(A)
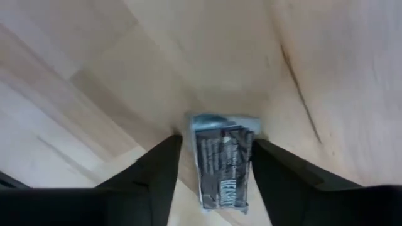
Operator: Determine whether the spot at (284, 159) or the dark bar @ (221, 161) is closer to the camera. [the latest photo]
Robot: The spot at (284, 159)
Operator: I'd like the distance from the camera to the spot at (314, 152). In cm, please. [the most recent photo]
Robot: 10.6 cm
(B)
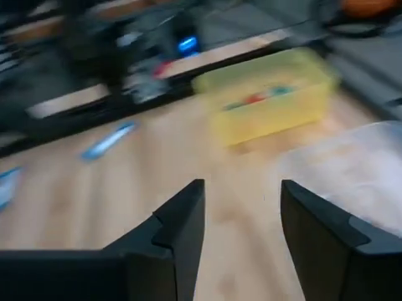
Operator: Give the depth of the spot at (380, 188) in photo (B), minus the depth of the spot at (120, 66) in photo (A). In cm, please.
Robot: 21.1 cm
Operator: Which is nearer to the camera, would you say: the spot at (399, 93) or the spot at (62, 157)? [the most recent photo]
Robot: The spot at (62, 157)
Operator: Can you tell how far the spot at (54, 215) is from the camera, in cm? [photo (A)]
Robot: 3.4 cm
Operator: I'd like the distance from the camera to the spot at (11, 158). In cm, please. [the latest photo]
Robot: 52.7 cm
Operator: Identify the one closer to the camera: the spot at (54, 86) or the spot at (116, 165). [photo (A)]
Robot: The spot at (54, 86)
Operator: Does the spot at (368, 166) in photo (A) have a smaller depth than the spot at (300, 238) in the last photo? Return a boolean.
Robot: False
